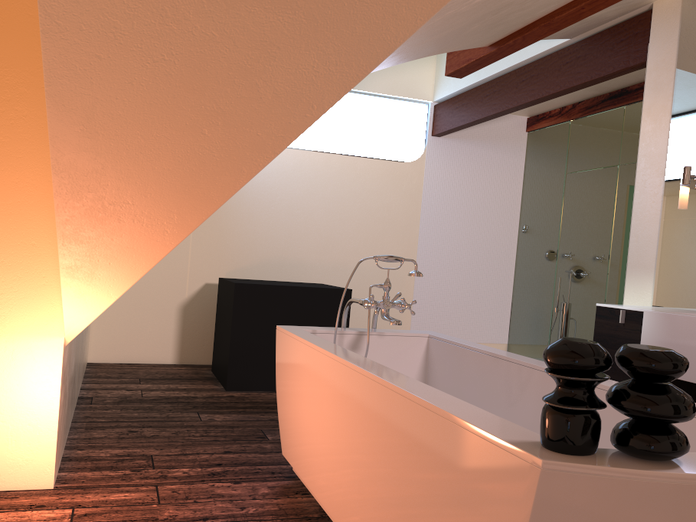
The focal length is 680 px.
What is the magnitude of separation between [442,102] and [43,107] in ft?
14.0

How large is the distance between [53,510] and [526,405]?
1.75 metres

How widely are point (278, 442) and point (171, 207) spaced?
6.52ft

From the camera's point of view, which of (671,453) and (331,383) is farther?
(331,383)

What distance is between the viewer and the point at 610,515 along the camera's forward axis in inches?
46.2

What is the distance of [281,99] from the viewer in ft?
5.11

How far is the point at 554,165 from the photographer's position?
6.26 metres

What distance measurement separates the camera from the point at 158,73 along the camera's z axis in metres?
1.45

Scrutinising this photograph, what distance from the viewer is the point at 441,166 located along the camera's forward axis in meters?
6.45

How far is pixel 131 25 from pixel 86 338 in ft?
12.9

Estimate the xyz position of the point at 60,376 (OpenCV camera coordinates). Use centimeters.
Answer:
(-112, 45, 263)

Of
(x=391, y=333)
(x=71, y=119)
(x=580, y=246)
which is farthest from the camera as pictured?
(x=580, y=246)

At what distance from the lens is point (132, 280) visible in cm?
226

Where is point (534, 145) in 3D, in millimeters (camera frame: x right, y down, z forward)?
(1807, -1113, 6605)

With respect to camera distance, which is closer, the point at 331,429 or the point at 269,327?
the point at 331,429

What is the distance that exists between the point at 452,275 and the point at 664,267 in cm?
308

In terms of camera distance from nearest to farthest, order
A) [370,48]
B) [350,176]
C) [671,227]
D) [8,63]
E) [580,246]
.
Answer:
[370,48], [8,63], [671,227], [580,246], [350,176]

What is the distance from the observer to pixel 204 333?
578 centimetres

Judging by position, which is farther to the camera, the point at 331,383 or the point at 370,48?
the point at 331,383

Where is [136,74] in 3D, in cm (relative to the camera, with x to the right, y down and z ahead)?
(-45, -39, 145)

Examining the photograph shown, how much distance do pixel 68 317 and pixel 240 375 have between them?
2388 millimetres

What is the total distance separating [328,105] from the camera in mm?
1590

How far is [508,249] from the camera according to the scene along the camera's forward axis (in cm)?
670
